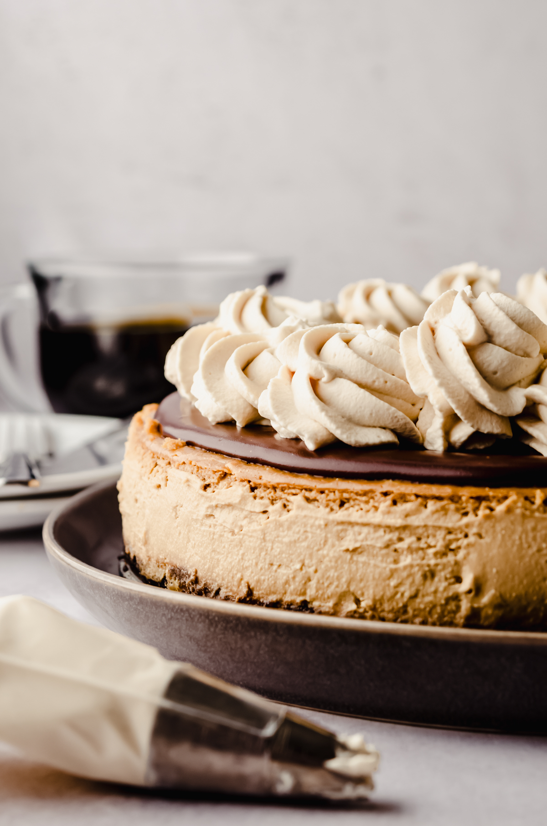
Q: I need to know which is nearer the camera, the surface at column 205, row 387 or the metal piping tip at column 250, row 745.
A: The metal piping tip at column 250, row 745.
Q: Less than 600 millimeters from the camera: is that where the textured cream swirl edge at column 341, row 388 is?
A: Yes.
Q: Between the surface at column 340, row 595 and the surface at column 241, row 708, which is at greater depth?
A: The surface at column 340, row 595.
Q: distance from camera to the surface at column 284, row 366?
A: 398 millimeters.
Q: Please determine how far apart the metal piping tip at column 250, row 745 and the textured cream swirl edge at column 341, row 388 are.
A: 117 millimeters.
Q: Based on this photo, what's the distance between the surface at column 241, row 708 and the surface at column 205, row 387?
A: 124 millimeters.
